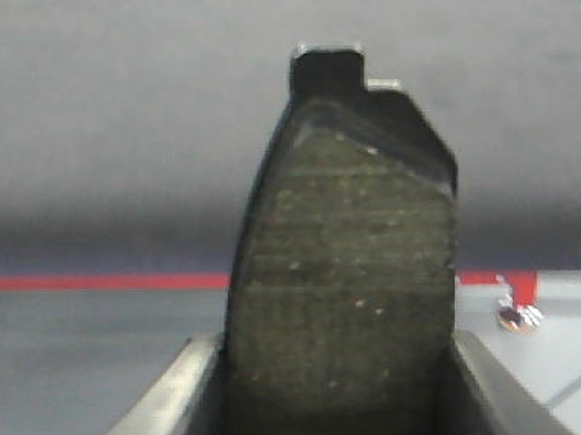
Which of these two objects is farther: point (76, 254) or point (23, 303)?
point (23, 303)

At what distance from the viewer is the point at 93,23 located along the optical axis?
748 mm

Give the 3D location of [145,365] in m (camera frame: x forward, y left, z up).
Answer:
(1.516, 0.287, -0.295)

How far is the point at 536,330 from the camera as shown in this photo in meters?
1.47

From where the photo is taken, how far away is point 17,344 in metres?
1.58

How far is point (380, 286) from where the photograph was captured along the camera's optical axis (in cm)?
10.9

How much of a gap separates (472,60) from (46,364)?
3.880 ft

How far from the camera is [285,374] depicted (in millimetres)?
112

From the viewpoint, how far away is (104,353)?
60.90 inches

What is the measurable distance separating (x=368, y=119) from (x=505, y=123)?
1.606ft

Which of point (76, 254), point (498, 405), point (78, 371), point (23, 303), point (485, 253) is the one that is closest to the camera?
point (498, 405)

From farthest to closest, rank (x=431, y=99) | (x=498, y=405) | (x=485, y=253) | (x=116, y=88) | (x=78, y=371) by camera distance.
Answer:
(x=78, y=371), (x=116, y=88), (x=431, y=99), (x=485, y=253), (x=498, y=405)

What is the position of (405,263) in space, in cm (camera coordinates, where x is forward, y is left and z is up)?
(10.9, -1.7, -0.7)

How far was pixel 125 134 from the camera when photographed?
59.8cm

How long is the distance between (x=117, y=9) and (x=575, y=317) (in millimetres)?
1120

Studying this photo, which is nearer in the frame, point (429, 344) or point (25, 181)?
point (429, 344)

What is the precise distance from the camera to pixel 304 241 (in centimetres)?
10.8

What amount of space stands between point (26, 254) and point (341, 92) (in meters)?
0.49

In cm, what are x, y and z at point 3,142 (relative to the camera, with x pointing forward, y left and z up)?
(60.2, 22.4, 5.9)

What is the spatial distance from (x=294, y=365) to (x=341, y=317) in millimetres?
10

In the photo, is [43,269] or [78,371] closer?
[43,269]

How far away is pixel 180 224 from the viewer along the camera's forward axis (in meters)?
0.54

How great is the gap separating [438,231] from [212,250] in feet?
1.42
